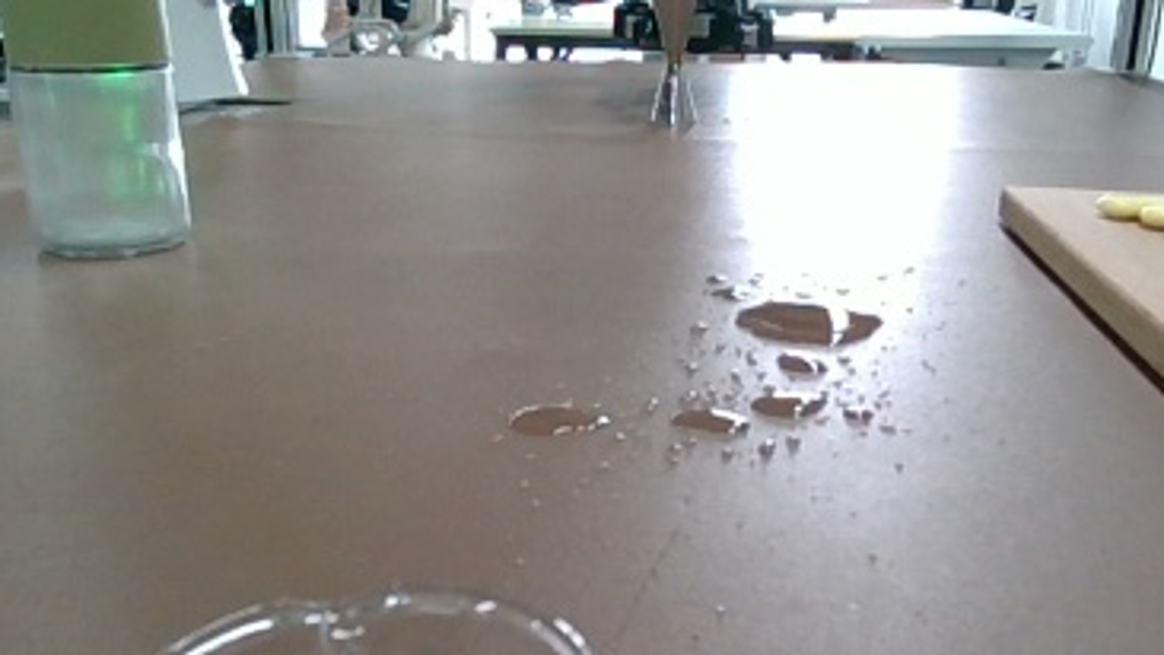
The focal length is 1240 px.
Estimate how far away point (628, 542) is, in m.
0.293
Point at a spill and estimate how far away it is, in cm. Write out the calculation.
Location: (812, 322)
Endpoints: (739, 315), (875, 330)
Apparent size = √((875 - 739)² + (330 - 315)²) = 137 px
Real size ≈ 5.4 cm
Distance from the camera = focal length × real size / apparent size = 1240 × 5.4 / 137 = 48.9 cm
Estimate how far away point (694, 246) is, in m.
0.605
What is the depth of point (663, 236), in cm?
62.0
